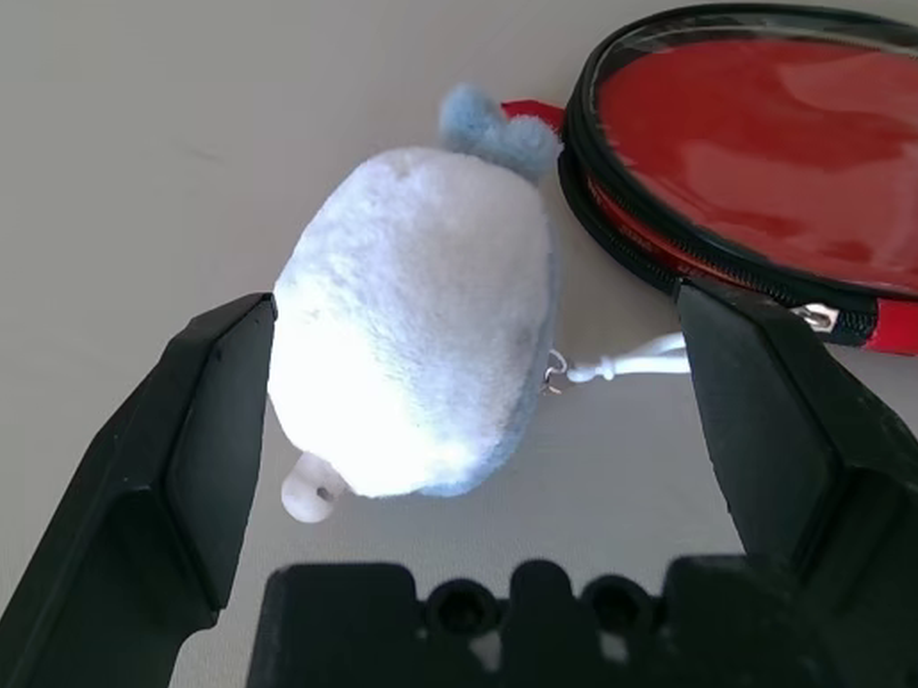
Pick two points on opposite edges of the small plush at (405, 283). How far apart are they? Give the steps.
Real size: about 8.1 cm
Endpoints: (348, 179), (505, 463)
Size in the image = sqrt((505 - 348)^2 + (463 - 179)^2) = 325 px
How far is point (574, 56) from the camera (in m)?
0.340
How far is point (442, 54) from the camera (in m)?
0.339
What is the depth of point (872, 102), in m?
0.282
